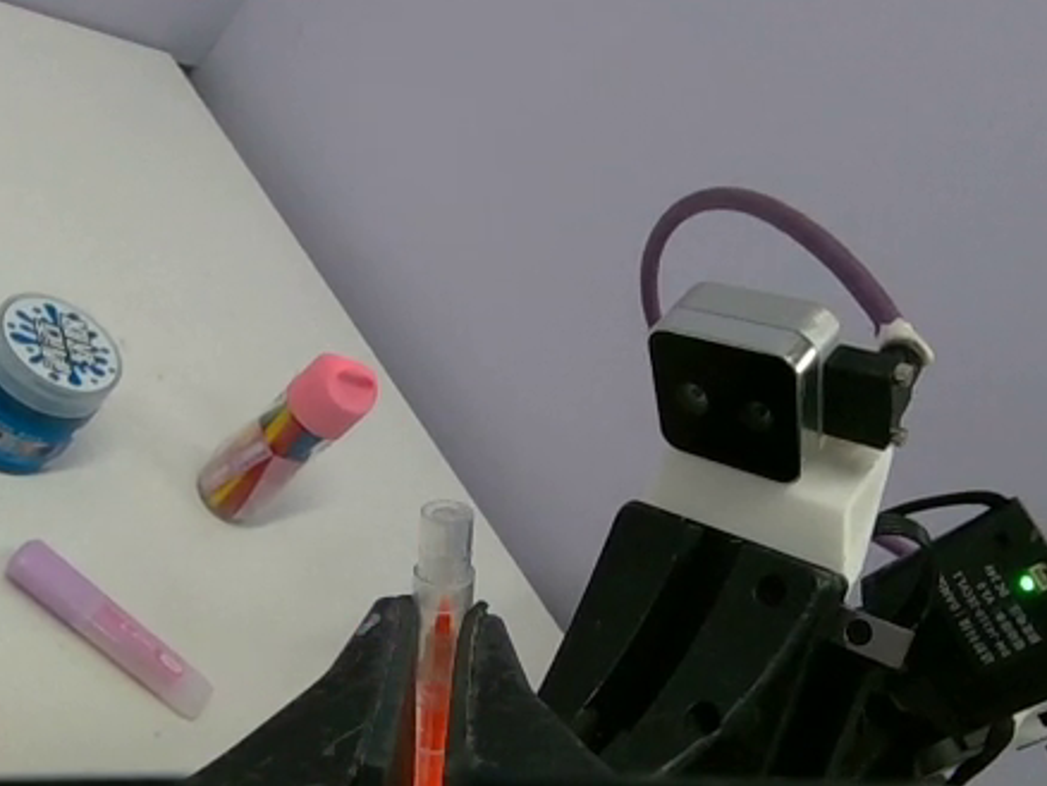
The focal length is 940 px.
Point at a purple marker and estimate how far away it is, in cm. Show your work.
Position in the image: (39, 572)
Edges: (15, 552), (204, 702)
Span in pixels = √((204 - 15)² + (702 - 552)²) = 241 px
Actual span ≈ 11.8 cm
Distance = focal length × actual span / span in pixels = 940 × 11.8 / 241 = 46.0 cm
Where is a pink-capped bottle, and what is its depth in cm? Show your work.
Position in the image: (331, 393)
Edges: (265, 412), (308, 457)
Span in pixels = √((308 - 265)² + (457 - 412)²) = 62 px
Actual span ≈ 3.5 cm
Distance = focal length × actual span / span in pixels = 940 × 3.5 / 62 = 53.1 cm
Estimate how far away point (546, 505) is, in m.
0.832
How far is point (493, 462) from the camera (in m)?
0.845
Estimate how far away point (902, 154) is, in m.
0.655
